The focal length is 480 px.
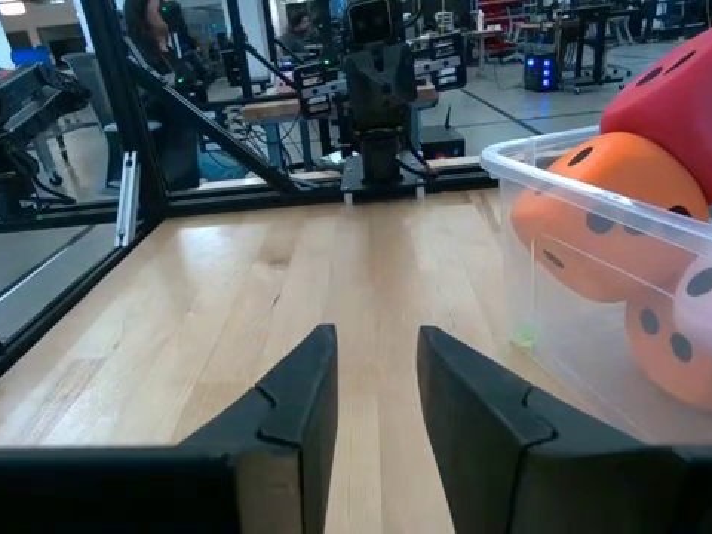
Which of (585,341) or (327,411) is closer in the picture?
(327,411)

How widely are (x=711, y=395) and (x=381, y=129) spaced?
1.798 feet

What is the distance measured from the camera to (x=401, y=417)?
0.32 m

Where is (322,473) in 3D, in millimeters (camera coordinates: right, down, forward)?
(-5, 33, 77)

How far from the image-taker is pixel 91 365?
404 mm

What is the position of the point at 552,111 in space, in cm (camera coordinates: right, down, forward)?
(189.6, -149.8, 470.4)

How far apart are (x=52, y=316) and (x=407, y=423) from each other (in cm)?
39.4

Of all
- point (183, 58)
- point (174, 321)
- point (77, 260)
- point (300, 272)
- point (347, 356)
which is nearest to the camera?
point (347, 356)

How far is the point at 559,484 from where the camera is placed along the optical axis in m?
0.05

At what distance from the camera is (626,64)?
17.773 ft

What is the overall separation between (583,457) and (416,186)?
0.69 meters

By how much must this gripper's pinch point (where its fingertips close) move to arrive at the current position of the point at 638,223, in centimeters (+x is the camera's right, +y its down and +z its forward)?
(11.6, -3.7, 10.3)

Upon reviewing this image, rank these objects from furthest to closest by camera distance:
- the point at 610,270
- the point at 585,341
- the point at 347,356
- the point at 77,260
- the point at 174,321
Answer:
the point at 77,260 > the point at 174,321 > the point at 347,356 > the point at 585,341 > the point at 610,270

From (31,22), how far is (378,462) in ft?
15.46

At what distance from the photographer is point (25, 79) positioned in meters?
0.80

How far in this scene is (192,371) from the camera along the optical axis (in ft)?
1.26

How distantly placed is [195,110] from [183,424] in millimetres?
500

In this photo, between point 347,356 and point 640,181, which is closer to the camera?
point 640,181

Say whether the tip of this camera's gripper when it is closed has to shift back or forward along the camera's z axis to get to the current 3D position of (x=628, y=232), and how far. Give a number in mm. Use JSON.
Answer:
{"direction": "forward", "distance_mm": 126}

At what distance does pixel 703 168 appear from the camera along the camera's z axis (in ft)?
0.89

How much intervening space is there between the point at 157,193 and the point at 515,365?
0.60 metres

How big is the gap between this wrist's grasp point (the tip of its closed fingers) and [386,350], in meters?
0.28

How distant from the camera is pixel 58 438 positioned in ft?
1.07

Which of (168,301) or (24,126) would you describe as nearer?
(168,301)

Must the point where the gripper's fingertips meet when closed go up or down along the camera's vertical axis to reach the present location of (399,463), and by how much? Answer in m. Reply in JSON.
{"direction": "down", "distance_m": 0.098}

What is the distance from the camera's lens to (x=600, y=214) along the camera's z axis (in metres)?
0.23

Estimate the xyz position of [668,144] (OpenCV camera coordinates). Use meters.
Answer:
(0.175, -0.069, 0.275)
